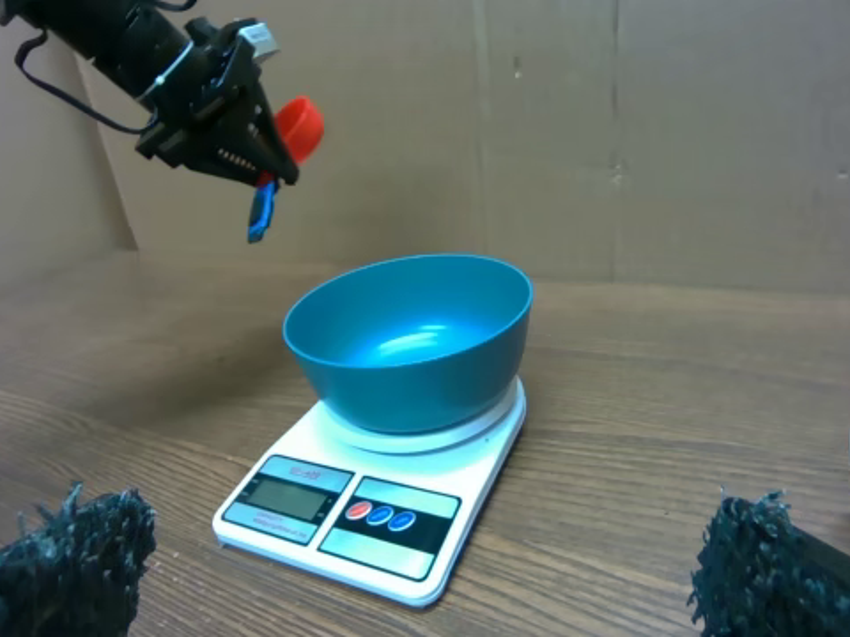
Measure how far the blue bowl near (x=408, y=330) is from the gripper's fingertips. Report lengths in centimeters. A rough figure will do. 37
Measure how far the white scale near (x=356, y=501) is from the gripper's fingertips. Report lengths in centimeters. A rough figure will do. 26
